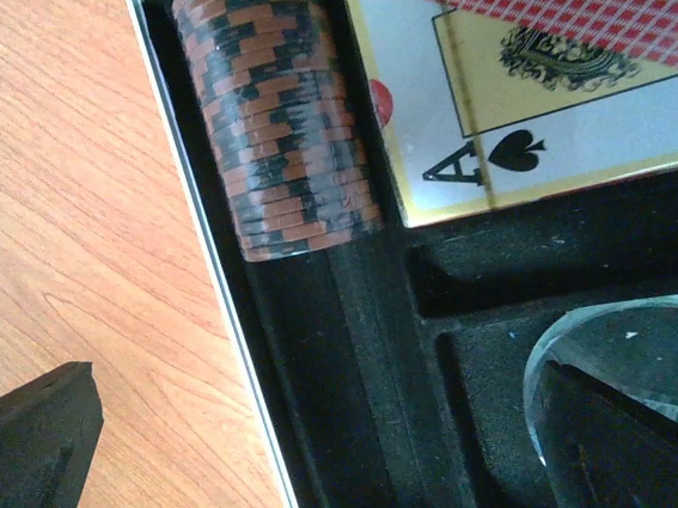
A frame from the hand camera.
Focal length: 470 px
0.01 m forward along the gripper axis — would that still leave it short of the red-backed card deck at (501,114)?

Yes.

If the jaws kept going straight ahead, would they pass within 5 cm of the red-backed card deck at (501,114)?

No.

